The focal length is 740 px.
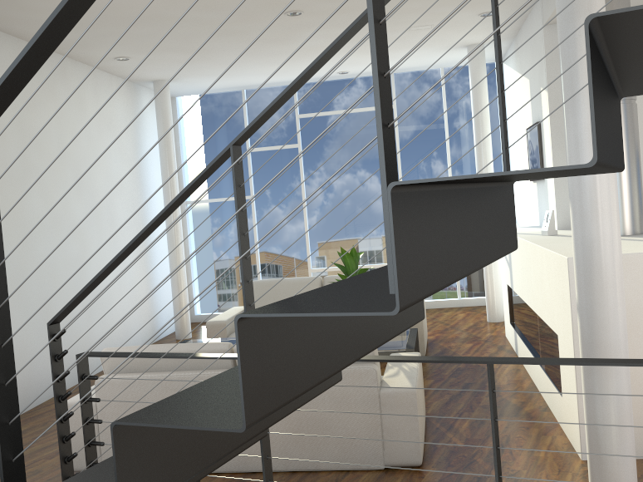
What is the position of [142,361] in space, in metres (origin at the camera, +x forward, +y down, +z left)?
(3.34, 0.55, 0.81)

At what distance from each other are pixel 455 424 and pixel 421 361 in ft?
6.11

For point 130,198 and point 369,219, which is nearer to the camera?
point 130,198

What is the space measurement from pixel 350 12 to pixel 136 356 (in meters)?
3.35

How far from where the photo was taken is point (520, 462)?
10.2ft

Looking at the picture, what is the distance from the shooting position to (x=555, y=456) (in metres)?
3.15

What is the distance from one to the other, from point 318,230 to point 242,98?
63.1 inches

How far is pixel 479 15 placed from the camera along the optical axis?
5.27m

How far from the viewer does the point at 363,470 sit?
3152mm

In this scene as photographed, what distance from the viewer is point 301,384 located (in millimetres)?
1227

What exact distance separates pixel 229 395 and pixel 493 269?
5.40 metres

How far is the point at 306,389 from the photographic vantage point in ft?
4.07

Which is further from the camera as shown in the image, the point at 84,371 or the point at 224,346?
the point at 224,346

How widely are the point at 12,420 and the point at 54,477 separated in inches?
91.3

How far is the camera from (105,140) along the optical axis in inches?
238

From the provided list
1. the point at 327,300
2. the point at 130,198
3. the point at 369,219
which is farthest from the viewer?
the point at 369,219

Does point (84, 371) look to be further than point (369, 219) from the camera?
No

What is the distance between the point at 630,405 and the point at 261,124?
1.48 metres

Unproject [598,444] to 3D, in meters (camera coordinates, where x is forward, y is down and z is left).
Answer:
(2.39, 0.65, -0.89)

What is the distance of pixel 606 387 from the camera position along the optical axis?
236 centimetres

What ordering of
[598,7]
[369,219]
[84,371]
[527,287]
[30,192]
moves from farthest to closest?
[369,219] > [30,192] > [527,287] > [84,371] > [598,7]

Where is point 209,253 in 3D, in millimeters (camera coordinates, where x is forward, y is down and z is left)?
(7842, 137, 1194)

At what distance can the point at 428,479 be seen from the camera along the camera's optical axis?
301 cm
